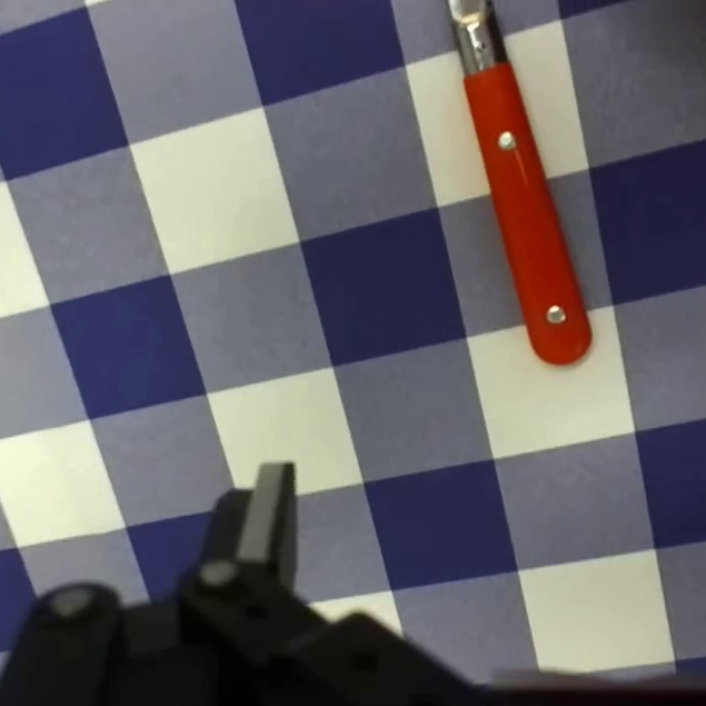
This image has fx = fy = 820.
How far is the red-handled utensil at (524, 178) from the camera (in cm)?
23.0
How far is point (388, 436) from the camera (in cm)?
26.6
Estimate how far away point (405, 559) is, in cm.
27.7
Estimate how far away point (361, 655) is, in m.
0.093
